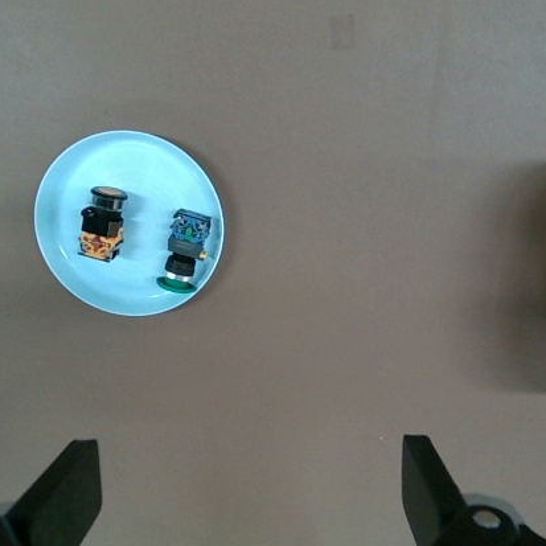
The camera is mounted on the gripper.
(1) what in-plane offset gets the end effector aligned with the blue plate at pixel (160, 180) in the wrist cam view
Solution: Left: 11.6 cm, then up: 10.6 cm.
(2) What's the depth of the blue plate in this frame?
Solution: About 50.8 cm.
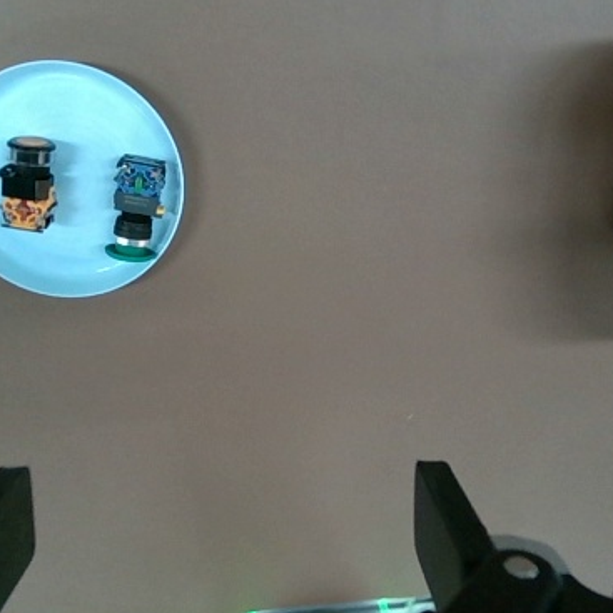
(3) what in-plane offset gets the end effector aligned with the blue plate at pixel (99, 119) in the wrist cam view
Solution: Left: 12.1 cm, then up: 12.1 cm.
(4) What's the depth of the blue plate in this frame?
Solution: About 49.6 cm.
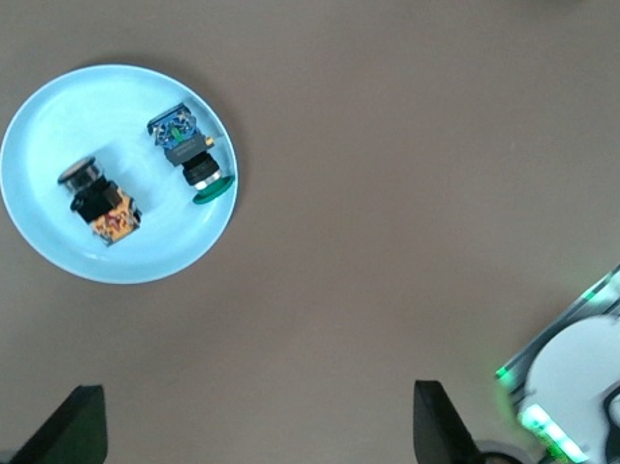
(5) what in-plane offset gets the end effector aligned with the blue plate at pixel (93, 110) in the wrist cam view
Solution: Left: 15.2 cm, then up: 10.9 cm.
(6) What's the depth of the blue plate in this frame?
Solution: About 41.6 cm.
